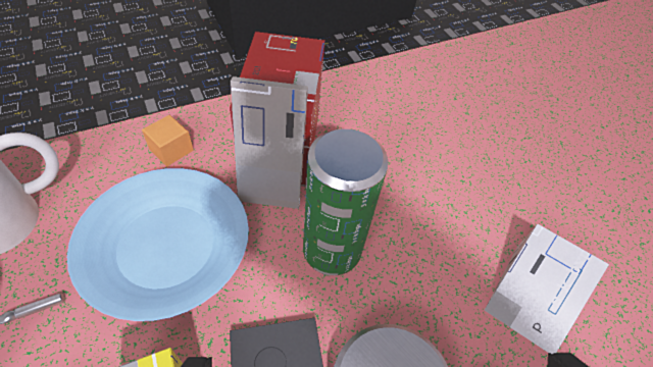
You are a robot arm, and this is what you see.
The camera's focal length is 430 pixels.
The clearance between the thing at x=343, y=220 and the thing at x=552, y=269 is 11 cm.
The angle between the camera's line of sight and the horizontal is 53°.
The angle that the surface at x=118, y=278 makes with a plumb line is 62°.
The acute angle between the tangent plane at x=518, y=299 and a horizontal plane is 28°.
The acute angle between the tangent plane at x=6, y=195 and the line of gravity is 0°.
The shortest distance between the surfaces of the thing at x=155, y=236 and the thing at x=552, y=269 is 21 cm.
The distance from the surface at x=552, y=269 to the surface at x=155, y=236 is 34 cm.
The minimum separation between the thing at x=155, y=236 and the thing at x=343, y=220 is 5 cm.
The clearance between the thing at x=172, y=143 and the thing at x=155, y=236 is 2 cm.
